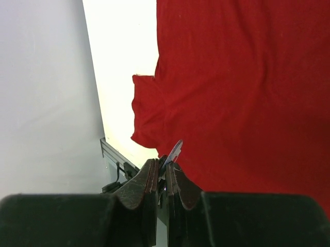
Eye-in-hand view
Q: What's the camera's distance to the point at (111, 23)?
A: 50.6 cm
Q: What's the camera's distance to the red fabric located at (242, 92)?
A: 29.1 cm
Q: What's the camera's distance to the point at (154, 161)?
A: 12.2 cm
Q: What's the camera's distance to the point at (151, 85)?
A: 45.0 cm
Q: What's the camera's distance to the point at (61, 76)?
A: 66.6 cm
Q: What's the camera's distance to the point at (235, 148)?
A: 33.0 cm
